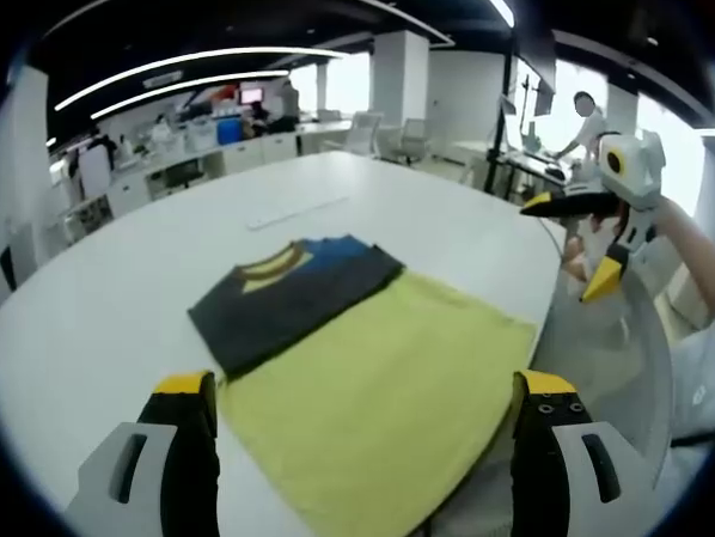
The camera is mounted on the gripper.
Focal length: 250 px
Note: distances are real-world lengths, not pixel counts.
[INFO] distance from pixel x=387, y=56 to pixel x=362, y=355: 485.8 cm
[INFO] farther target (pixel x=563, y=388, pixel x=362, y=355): pixel x=362, y=355
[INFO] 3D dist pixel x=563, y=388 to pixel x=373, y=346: 23.8 cm
